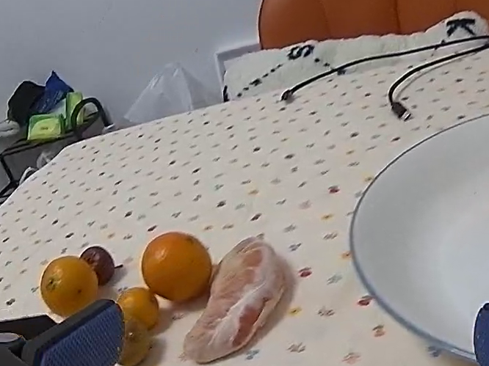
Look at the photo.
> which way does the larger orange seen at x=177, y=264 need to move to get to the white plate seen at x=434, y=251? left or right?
right
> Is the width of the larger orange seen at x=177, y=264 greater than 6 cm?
no
